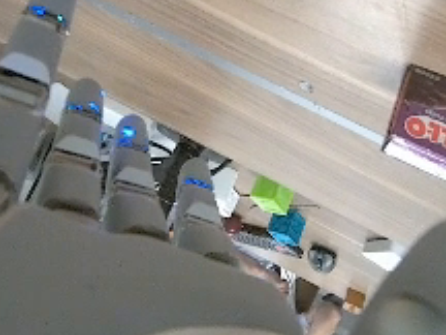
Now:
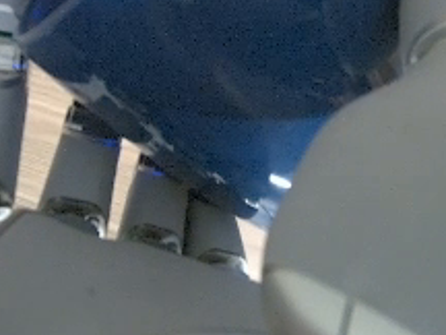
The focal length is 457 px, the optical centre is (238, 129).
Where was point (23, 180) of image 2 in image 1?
out of view
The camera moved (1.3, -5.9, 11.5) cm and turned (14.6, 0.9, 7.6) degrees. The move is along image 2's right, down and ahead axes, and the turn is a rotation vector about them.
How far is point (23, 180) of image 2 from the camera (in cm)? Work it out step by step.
Same point in image 1: out of view, so can't triangulate
Depth ~ 28.1 cm
